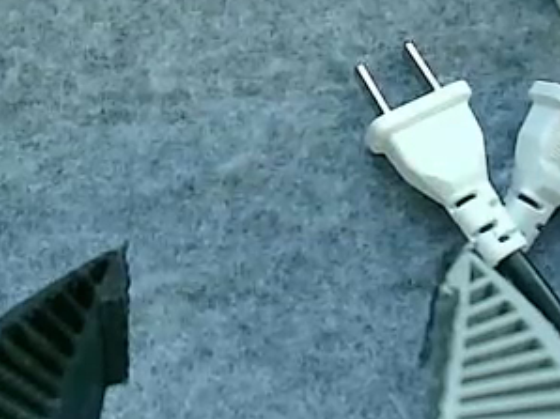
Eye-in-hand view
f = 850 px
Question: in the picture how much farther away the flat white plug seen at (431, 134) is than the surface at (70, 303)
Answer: 7.4 centimeters

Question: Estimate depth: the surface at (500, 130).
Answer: 19.9 centimeters

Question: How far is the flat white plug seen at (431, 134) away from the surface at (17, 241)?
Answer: 9.9 centimeters

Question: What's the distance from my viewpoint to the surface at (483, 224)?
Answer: 18.5 centimeters

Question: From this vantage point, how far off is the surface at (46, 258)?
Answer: 20.0 centimeters

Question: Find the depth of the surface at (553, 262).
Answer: 19.6 centimeters

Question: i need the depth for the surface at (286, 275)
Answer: 19.7 centimeters

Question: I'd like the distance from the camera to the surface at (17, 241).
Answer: 20.1 centimeters

